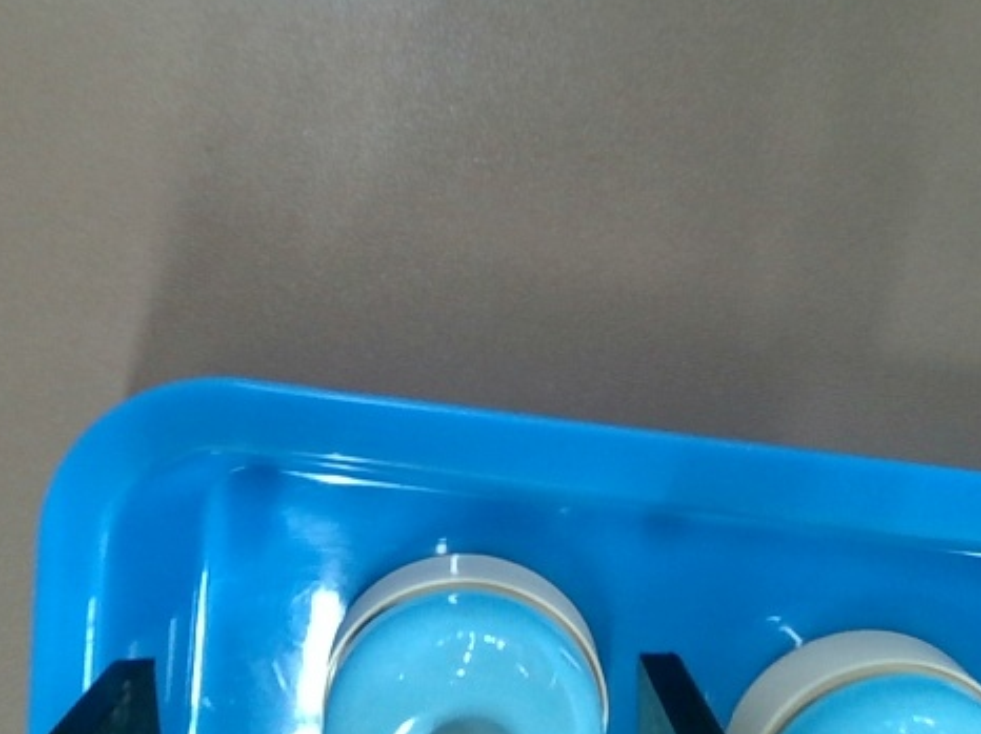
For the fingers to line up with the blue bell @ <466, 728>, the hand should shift 13 mm right.
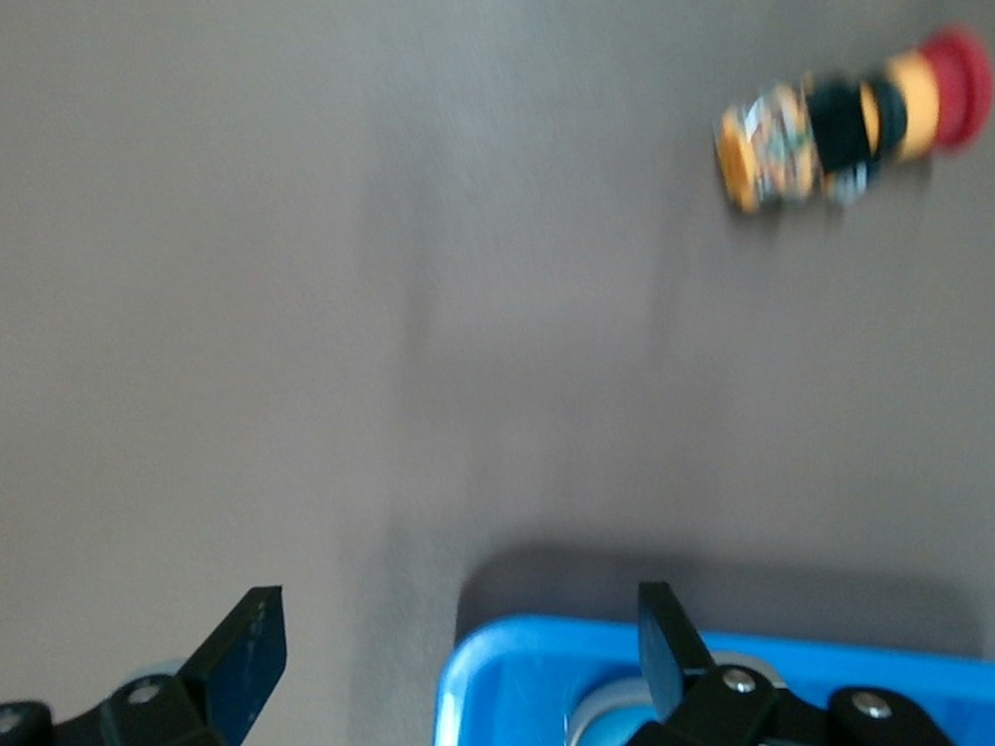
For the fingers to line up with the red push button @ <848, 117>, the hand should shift 124 mm right.
